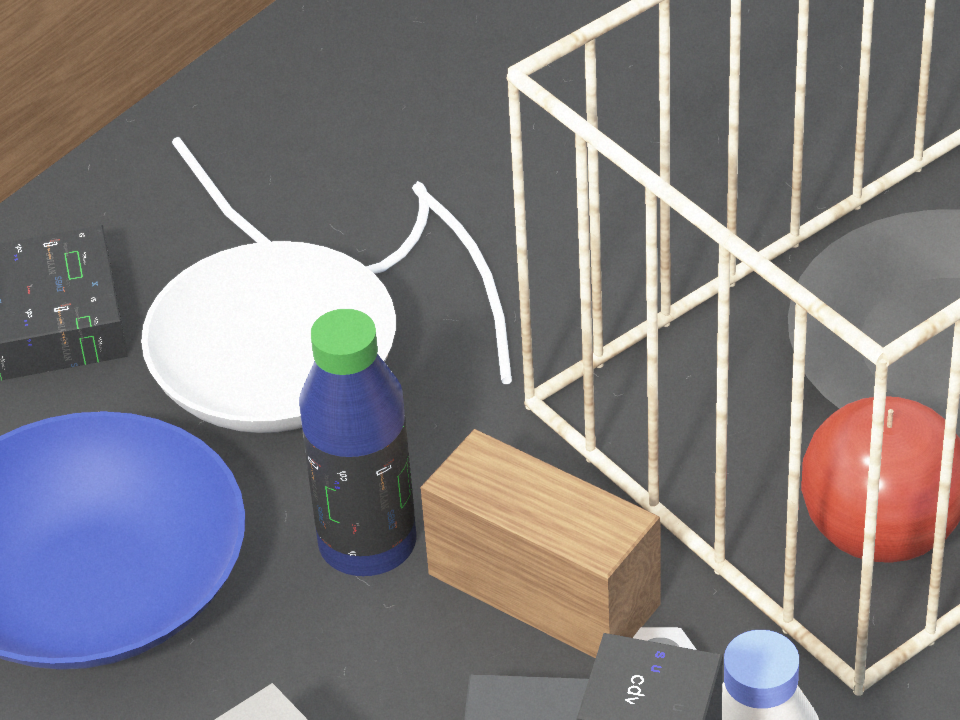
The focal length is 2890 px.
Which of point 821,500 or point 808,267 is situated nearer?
point 821,500

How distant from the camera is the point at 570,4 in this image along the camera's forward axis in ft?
5.58

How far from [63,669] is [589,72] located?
37.0 cm

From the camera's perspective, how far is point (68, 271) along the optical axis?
151.9cm

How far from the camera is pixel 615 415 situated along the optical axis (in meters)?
1.47

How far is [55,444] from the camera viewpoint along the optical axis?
1.43m

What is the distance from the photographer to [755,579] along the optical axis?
4.543 ft

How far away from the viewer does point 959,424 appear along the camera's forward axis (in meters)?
1.44

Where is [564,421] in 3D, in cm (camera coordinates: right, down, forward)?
(4.3, 3.1, 145.3)

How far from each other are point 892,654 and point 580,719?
0.994 feet

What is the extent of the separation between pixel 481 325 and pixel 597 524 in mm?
216

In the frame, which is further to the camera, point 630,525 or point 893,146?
point 893,146

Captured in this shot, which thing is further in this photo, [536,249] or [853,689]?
[536,249]

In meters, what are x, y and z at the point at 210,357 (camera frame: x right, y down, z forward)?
(-0.140, -0.001, 1.501)

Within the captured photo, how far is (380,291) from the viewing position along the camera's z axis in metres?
1.49

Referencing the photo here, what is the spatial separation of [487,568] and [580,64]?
406 millimetres

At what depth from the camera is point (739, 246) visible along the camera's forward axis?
4.016ft
